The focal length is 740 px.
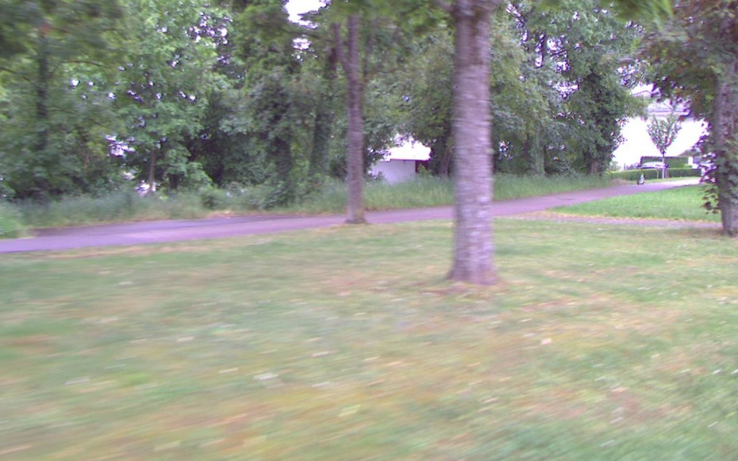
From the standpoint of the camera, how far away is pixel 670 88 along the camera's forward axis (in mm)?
16931

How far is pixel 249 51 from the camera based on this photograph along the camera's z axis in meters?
23.7

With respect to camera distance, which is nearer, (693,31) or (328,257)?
(328,257)

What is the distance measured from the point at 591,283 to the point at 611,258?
256 cm

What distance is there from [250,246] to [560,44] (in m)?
29.6

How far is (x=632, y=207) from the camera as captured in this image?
71.9 ft

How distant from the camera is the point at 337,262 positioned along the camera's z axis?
861 centimetres

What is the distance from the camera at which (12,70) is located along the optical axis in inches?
838

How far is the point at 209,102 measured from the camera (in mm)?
37601

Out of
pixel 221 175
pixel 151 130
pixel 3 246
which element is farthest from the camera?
pixel 221 175

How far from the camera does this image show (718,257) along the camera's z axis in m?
10.6

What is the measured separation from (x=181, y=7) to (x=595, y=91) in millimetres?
24908

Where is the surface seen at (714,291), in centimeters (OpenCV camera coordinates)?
(344, 57, 774)

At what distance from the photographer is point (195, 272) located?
753 cm

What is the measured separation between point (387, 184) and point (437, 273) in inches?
613

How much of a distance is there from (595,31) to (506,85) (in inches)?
336

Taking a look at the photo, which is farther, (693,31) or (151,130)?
(151,130)

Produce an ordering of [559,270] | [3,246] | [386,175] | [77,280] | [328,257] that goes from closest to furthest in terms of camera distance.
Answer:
1. [77,280]
2. [559,270]
3. [328,257]
4. [3,246]
5. [386,175]

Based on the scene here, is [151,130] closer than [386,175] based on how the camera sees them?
No

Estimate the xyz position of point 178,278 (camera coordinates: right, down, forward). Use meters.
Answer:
(-1.83, 0.44, 7.14)

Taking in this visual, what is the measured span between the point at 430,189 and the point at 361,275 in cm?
1776

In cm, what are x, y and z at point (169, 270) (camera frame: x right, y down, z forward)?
(-208, 40, 772)

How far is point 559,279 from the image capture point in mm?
7717
